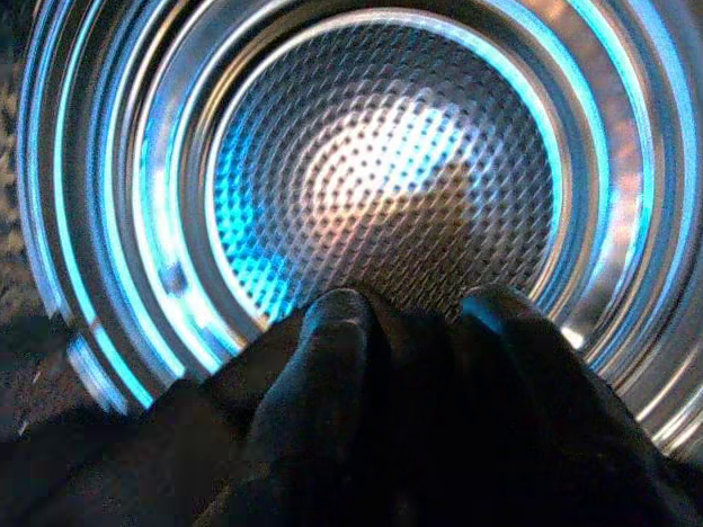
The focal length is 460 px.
> Could you estimate how far the washer drum seen at (377, 161) is from the camera? No need to be exact. Reply in plain English.
The washer drum seen at (377, 161) has a depth from the camera of 16 inches.
> How far away does pixel (494, 210) sit from the point where this was shot? No need to be exact. Reply in plain English.
The distance between the lens and pixel (494, 210) is 15 inches.
> am i right that pixel (210, 289) is further from camera than pixel (427, 47)
Yep
> Could you estimate how far pixel (633, 264) is from the camera? No need to be exact. Reply in plain English.
In this image, the depth of pixel (633, 264) is roughly 13 inches.
> Guess how far pixel (186, 77) is from the lens. No need to be exact. Reply in plain English.
In camera coordinates, pixel (186, 77) has a depth of 16 inches.
> Give me the range from the camera to pixel (536, 255). No need to be exact. Reply in plain English.
In this image, the depth of pixel (536, 255) is roughly 15 inches.
> Say the depth of pixel (121, 242). No need to be exact. Reply in plain English.
The scene depth at pixel (121, 242) is 17 inches.
